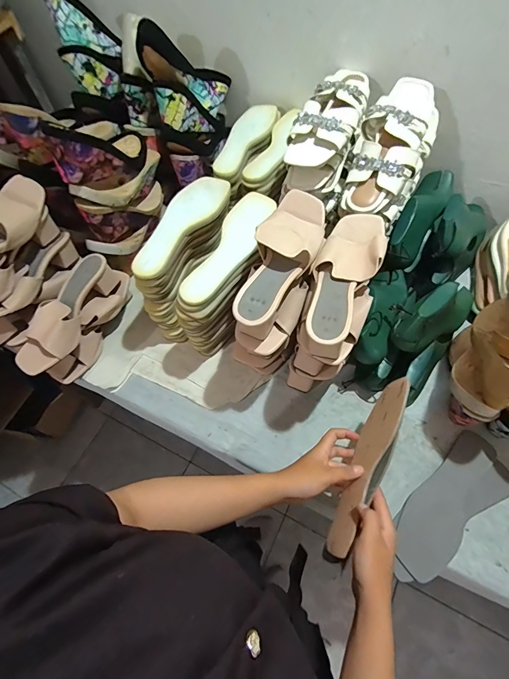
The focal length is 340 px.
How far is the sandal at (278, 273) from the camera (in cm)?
50.3
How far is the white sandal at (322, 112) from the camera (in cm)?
60.4
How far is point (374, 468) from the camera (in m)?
0.46
